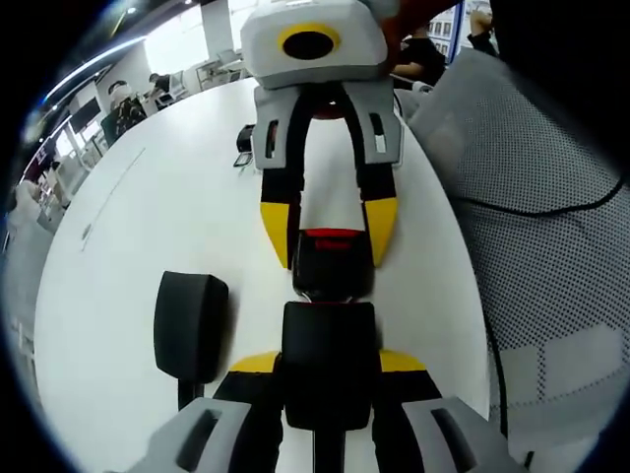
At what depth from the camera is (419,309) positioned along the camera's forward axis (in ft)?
0.440

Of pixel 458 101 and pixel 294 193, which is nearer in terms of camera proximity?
pixel 294 193

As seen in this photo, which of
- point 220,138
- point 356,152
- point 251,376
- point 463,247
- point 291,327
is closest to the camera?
point 251,376

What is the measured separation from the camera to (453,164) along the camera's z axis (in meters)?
0.190

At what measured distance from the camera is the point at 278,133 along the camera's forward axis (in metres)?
0.121

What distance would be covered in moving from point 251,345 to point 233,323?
0.82 inches

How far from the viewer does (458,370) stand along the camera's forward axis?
110 millimetres

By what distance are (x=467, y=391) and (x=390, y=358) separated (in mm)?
89

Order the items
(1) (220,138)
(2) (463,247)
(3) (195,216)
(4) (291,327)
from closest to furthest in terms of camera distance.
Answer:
(4) (291,327), (2) (463,247), (3) (195,216), (1) (220,138)

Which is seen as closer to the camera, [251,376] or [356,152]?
[251,376]

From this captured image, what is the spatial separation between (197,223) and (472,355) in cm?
26.9

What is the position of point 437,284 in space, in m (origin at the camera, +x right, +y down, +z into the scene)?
(0.088, 0.026, 0.143)

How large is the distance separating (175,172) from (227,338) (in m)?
0.245

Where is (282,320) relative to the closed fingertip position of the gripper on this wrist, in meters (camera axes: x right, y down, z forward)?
(-0.032, -0.011, 0.018)

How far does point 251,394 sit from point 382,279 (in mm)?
115

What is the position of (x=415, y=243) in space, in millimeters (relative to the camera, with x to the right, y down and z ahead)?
(76, -6, 160)

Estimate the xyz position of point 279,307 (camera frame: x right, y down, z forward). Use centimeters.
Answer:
(-3.1, 3.9, 13.8)

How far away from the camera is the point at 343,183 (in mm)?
194

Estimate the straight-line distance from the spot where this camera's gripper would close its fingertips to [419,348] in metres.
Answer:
0.063

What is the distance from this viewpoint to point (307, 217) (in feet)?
0.574

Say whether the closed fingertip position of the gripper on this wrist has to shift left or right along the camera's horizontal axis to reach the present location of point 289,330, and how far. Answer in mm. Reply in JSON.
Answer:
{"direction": "left", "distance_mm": 21}

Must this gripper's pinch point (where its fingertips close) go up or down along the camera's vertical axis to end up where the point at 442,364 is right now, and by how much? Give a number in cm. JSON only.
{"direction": "down", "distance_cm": 2.1}

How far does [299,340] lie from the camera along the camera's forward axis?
97 millimetres

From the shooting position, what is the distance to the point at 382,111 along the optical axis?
0.108 metres

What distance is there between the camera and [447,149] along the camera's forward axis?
0.646 feet

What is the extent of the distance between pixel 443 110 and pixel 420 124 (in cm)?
5.0

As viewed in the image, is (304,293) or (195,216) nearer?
(304,293)
